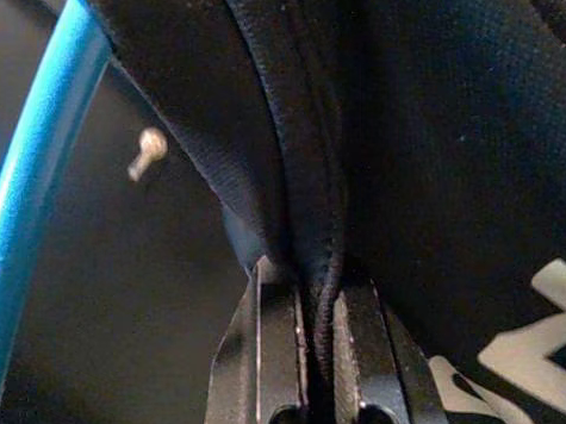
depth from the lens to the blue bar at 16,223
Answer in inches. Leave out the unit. 2.3
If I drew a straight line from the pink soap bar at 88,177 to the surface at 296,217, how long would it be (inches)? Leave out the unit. not found
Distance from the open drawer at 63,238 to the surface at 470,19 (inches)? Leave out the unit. can't see any open drawer
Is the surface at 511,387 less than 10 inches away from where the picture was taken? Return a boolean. true
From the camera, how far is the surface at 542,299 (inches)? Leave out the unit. 3.9
